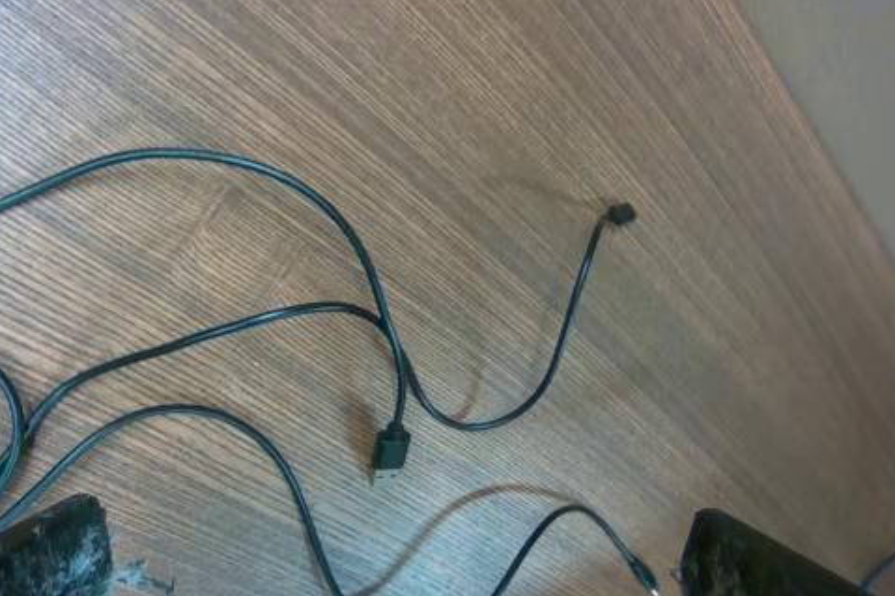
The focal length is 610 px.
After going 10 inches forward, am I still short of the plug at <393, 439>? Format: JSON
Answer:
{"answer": false}
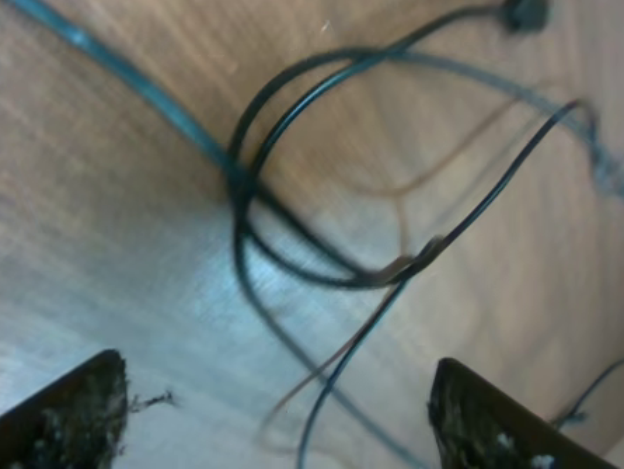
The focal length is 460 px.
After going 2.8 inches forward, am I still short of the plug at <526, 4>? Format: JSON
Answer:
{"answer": true}
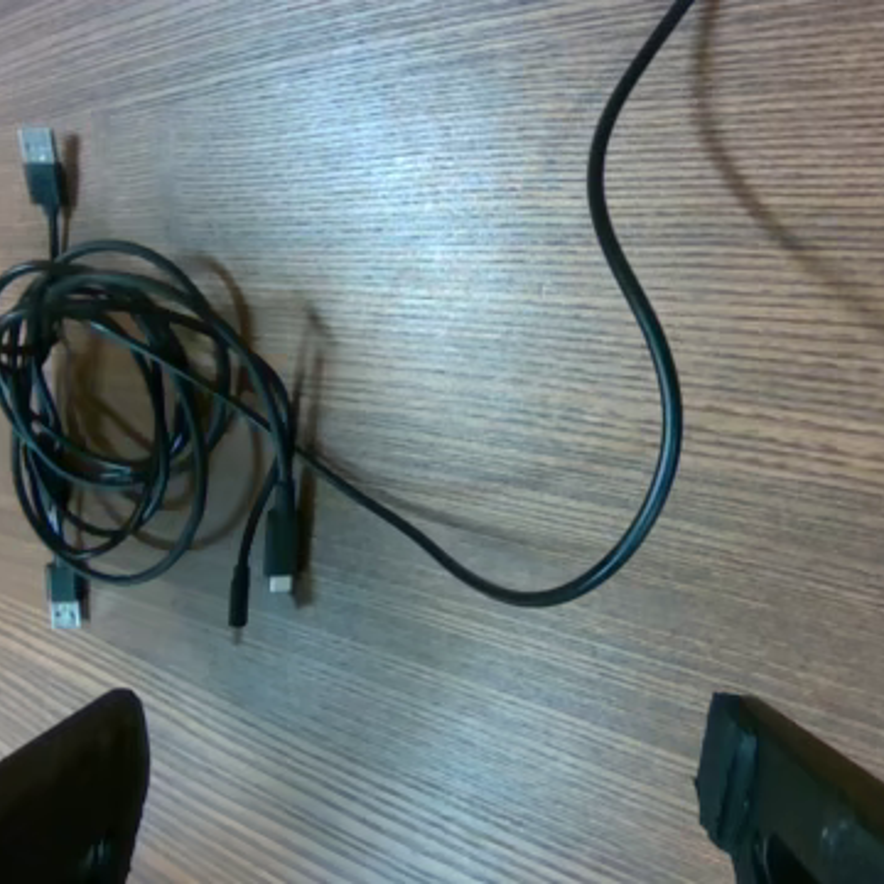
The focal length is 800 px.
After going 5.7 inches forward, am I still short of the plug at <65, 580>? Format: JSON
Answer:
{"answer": true}
